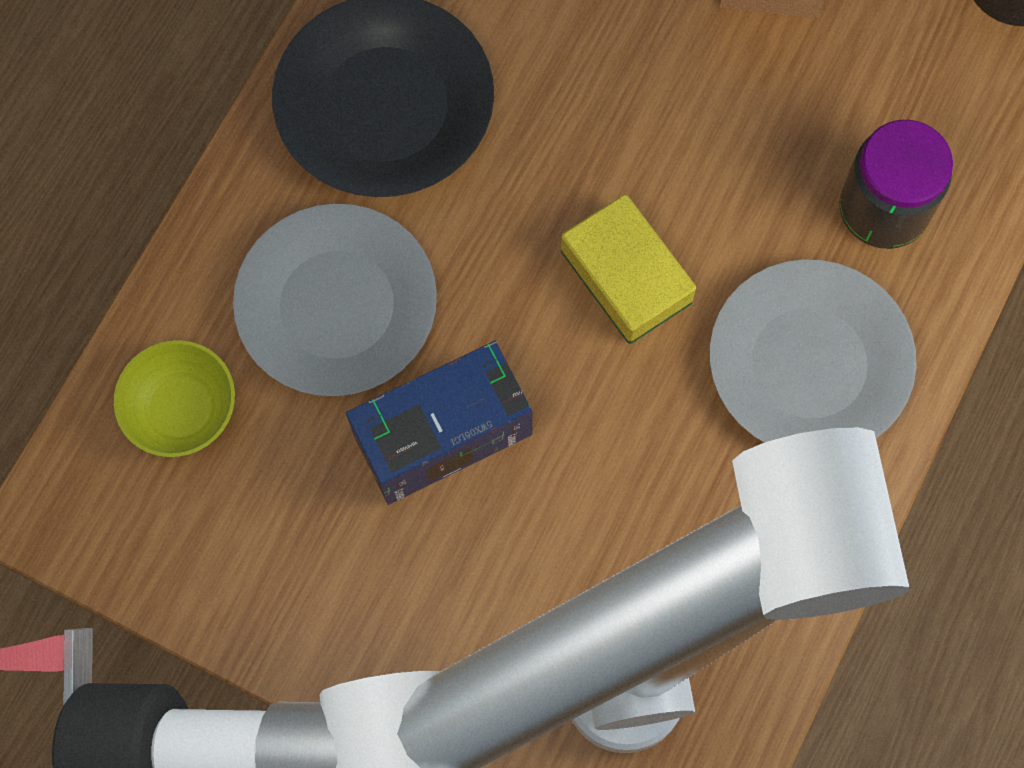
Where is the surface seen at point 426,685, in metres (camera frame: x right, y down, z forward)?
(-0.045, 0.160, 0.968)

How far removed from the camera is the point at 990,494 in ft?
7.257

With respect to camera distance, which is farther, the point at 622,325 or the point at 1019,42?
the point at 1019,42

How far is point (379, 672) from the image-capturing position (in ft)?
4.767

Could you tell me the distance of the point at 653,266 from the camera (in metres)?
1.507

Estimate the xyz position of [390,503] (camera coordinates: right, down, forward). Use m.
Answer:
(-0.099, 0.098, 1.489)

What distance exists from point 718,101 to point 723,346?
231mm

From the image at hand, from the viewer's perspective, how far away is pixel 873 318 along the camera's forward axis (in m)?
1.521

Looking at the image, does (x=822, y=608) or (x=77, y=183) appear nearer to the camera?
(x=822, y=608)

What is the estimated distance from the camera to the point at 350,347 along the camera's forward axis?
60.10 inches

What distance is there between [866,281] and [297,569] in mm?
528

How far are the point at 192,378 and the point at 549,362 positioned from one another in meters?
0.298

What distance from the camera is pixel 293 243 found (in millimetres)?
1546

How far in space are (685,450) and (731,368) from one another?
78 mm

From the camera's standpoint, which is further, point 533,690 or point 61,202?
point 61,202

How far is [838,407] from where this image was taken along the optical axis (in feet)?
4.946

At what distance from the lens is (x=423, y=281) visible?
153.0cm

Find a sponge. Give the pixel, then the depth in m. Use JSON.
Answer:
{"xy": [627, 268], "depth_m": 1.507}
